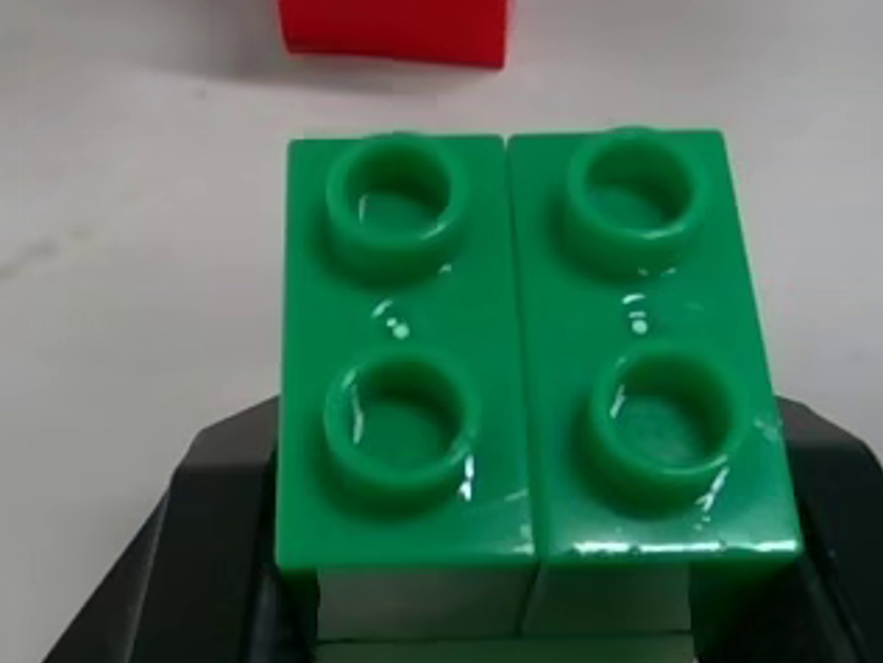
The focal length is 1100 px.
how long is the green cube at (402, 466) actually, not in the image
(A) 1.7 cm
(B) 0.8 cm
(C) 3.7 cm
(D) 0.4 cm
(C) 3.7 cm
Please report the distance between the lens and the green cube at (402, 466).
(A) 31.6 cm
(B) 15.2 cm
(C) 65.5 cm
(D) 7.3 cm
(D) 7.3 cm
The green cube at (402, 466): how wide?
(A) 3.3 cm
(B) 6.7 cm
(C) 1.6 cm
(C) 1.6 cm
